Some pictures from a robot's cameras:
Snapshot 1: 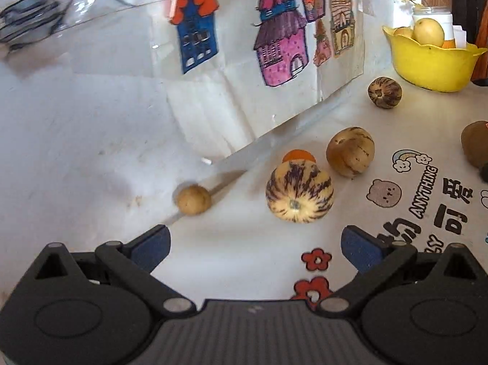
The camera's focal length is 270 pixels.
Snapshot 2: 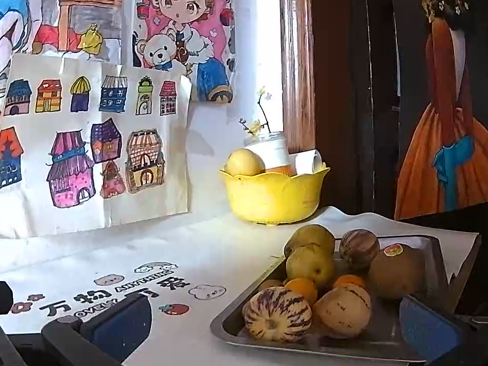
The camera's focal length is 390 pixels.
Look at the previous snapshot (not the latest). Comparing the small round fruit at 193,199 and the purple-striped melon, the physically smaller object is the small round fruit.
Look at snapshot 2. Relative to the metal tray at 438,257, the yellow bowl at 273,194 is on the left in the image.
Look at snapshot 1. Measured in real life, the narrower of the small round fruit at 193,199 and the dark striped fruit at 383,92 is the small round fruit.
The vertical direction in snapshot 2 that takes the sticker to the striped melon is down.
